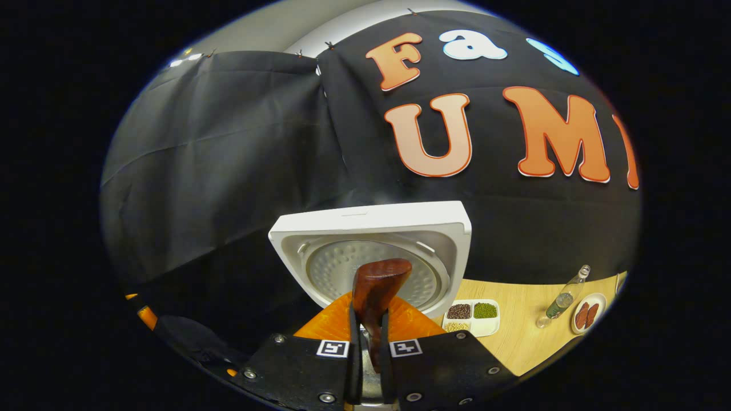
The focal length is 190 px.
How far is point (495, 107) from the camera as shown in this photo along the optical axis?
0.36 m

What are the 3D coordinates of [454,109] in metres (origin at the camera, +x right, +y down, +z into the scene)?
(0.282, -0.367, 0.458)

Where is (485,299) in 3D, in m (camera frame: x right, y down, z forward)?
(0.362, 0.311, 0.406)

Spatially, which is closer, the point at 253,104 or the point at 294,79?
the point at 253,104

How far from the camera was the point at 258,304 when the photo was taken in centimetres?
55.4

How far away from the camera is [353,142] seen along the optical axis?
0.89 metres

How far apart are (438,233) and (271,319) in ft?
2.72

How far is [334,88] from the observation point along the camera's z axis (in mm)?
809

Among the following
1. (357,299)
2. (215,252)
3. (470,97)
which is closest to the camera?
(357,299)

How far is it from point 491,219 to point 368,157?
0.62 meters

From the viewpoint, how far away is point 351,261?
209 millimetres

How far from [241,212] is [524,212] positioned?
38.49 inches

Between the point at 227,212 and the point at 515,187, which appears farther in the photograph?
the point at 227,212

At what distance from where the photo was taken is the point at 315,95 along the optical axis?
33.84 inches

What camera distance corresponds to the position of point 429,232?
6.36 inches

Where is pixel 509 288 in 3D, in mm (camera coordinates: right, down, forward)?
(475, 300, 416)

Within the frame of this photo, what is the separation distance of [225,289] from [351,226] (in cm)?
65.7

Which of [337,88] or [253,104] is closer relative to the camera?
[253,104]

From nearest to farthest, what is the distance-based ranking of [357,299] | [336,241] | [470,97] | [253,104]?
[357,299] → [336,241] → [470,97] → [253,104]

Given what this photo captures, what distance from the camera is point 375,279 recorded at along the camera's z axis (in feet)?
0.28

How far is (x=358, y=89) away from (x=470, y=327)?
1.13 m

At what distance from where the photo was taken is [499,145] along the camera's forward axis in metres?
0.41

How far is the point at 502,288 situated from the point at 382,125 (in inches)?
33.77
